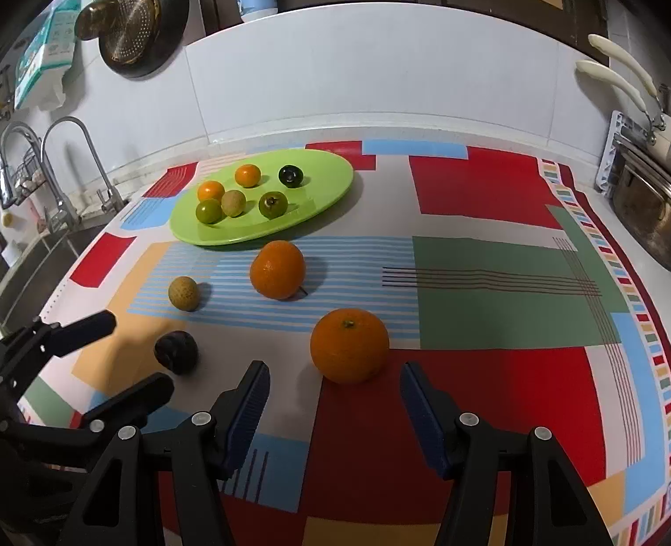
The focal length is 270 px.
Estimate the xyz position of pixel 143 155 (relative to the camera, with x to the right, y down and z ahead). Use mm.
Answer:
(-412, -262, 439)

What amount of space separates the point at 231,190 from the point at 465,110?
348 mm

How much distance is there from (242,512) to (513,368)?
0.174 metres

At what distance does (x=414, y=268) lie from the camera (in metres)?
0.200

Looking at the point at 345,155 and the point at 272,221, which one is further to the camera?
the point at 345,155

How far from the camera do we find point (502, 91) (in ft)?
0.919

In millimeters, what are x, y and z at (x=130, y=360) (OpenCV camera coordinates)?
(-162, 65, 160)

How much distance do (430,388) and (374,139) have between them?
0.372 m

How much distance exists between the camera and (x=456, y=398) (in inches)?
4.98

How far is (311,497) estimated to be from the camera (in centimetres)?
9.7

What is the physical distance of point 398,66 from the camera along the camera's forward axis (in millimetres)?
296

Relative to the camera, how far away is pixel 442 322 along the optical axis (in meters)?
0.163

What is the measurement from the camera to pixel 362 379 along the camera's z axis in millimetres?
130

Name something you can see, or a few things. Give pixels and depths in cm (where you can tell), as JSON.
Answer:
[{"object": "patchwork mat", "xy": [484, 289], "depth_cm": 17.8}, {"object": "sink", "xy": [26, 271]}]

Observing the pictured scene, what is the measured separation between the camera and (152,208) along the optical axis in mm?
354

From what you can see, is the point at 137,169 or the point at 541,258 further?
the point at 137,169

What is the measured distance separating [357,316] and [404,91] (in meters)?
0.357
